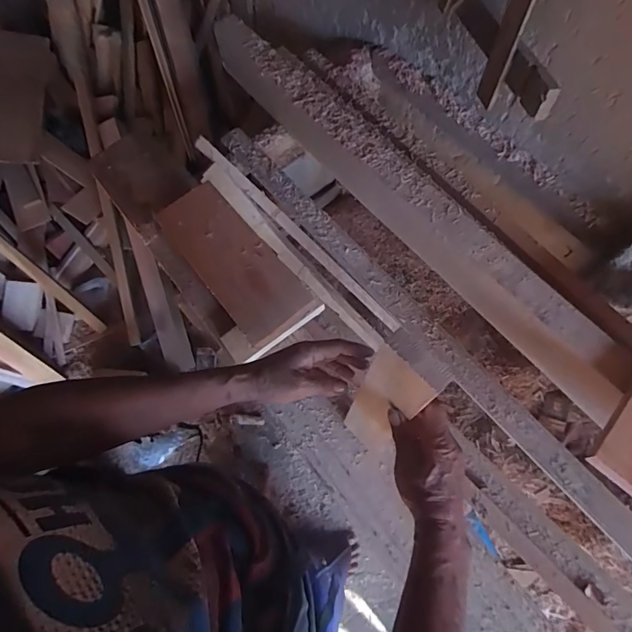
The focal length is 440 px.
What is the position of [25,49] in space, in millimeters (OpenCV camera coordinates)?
(-951, -873, 1441)

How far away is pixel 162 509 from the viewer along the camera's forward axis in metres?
0.37

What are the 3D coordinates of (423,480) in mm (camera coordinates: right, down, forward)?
(109, 167, 448)

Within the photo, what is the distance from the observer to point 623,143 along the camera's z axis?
28.57 inches

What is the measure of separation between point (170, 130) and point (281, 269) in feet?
3.21

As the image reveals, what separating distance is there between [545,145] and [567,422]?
71.0 cm

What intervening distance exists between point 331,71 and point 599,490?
1.04 m

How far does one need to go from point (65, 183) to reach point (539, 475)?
64.45 inches

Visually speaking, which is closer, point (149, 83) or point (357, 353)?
point (357, 353)

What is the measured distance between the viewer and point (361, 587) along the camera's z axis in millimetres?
1212

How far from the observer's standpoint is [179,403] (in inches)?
19.35

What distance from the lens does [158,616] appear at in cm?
25.8

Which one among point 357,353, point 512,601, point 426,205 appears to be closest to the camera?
point 357,353

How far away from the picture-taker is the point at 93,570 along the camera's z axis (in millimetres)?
257

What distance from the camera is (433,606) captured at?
38.7 cm

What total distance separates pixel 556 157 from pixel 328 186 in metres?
0.80

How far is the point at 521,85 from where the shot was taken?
65.8 cm

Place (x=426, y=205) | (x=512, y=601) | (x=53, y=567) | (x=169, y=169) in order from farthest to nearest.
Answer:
(x=169, y=169) → (x=426, y=205) → (x=512, y=601) → (x=53, y=567)

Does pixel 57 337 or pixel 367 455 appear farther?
pixel 57 337

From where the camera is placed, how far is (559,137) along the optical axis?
81.2 cm

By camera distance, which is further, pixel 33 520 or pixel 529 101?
pixel 529 101

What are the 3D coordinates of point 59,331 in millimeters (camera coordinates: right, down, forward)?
(-862, 53, 1479)

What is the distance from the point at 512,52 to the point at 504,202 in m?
0.41
